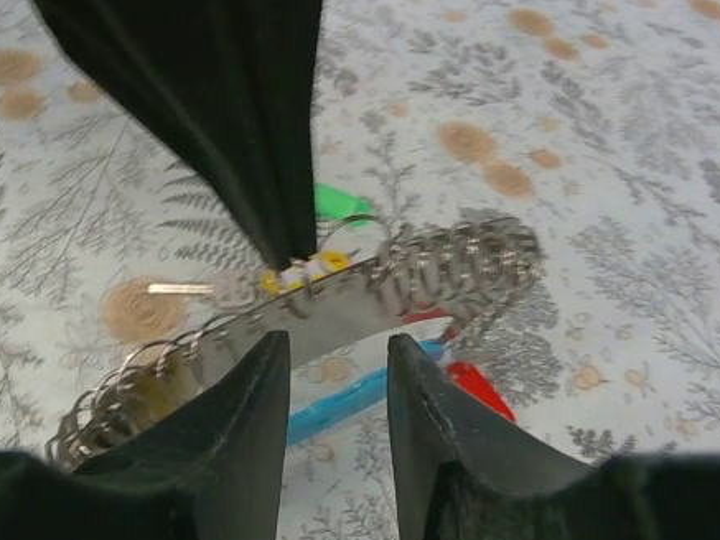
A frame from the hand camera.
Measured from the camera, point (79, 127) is 38 cm away.
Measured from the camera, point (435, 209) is 39 cm away.
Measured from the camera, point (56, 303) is 31 cm away.
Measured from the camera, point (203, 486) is 6 cm away.
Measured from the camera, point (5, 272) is 31 cm away.
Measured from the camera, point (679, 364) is 35 cm away.
